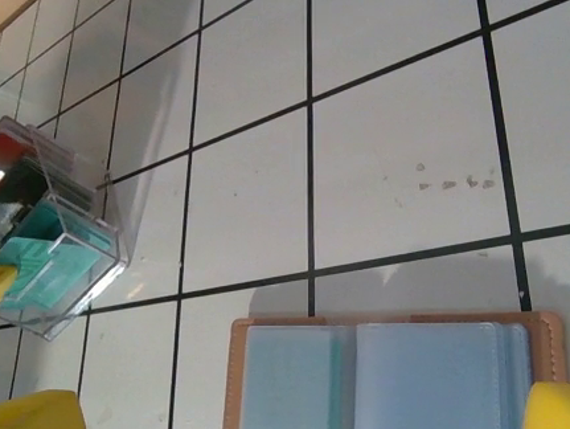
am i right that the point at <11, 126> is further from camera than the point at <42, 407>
Yes
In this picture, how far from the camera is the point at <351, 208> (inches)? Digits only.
10.2
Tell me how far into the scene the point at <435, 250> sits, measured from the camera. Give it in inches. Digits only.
8.8
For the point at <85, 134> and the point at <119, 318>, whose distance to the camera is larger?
point at <85, 134>
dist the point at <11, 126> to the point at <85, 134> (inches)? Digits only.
3.7
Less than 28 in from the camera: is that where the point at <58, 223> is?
Yes
